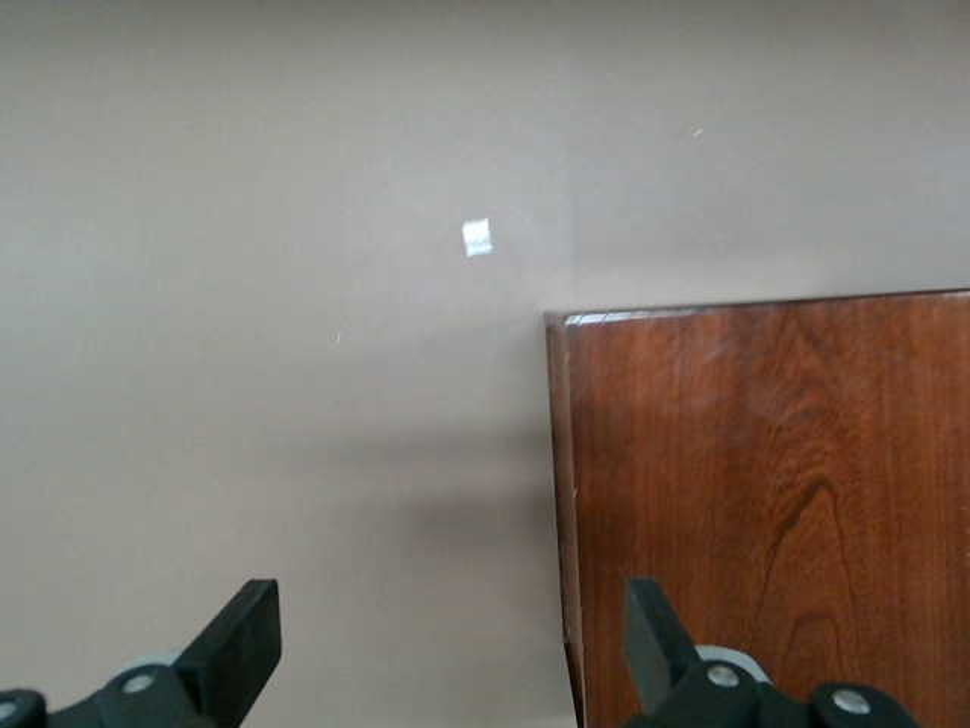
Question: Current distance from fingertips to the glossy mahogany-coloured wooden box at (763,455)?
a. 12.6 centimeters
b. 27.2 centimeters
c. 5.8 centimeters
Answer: b

